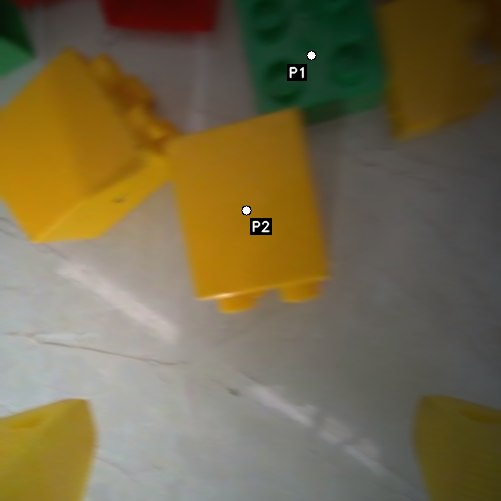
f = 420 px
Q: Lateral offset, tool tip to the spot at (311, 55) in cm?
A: 1.4 right
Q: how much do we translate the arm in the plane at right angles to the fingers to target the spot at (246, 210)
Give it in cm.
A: 0.2 left; 4.0 up
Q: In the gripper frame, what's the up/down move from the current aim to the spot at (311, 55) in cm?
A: 7.2 up
